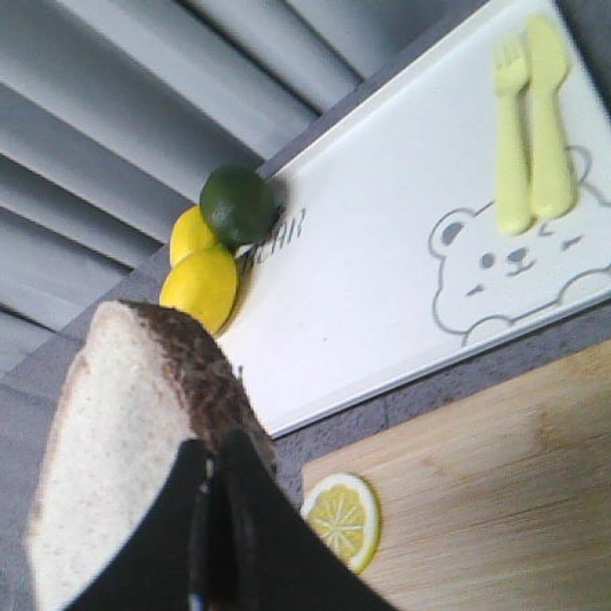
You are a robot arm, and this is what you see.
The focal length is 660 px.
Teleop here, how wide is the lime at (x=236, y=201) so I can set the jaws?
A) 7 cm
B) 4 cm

A

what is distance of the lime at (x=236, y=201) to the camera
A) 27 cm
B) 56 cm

B

